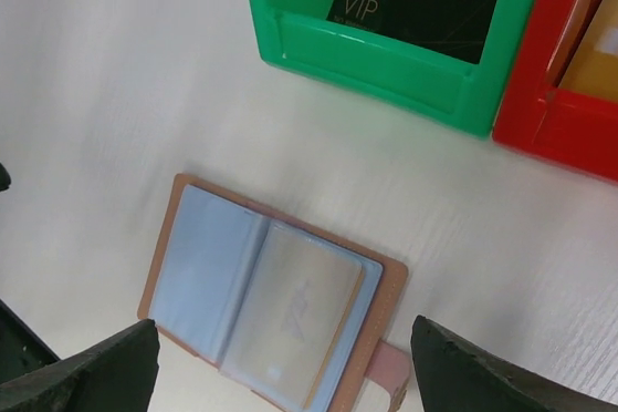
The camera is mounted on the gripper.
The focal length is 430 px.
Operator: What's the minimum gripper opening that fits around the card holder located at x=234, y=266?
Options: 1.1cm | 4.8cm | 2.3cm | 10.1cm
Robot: 10.1cm
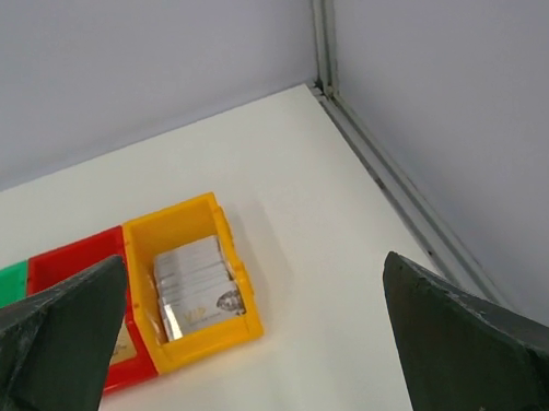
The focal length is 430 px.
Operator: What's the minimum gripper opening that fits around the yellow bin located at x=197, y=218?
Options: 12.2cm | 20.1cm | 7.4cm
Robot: 12.2cm
